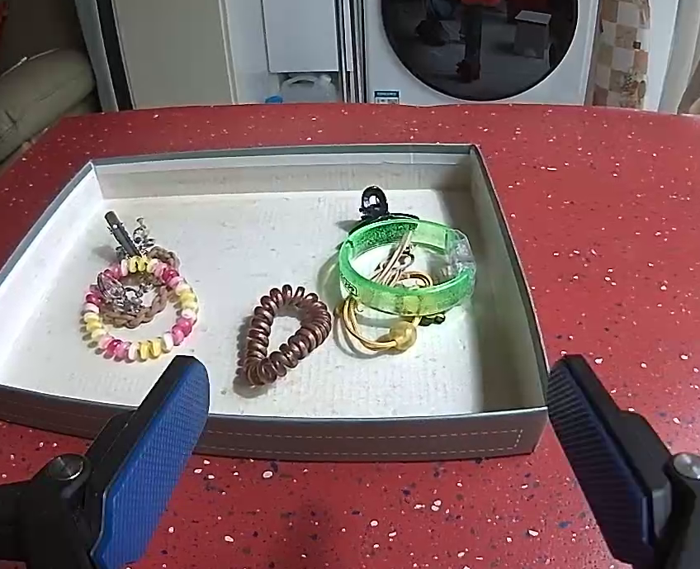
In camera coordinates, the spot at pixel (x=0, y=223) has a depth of 0.364 m.
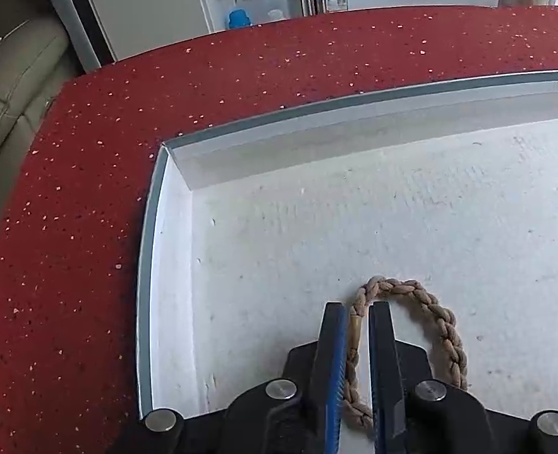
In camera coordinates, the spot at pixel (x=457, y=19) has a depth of 0.264 m.
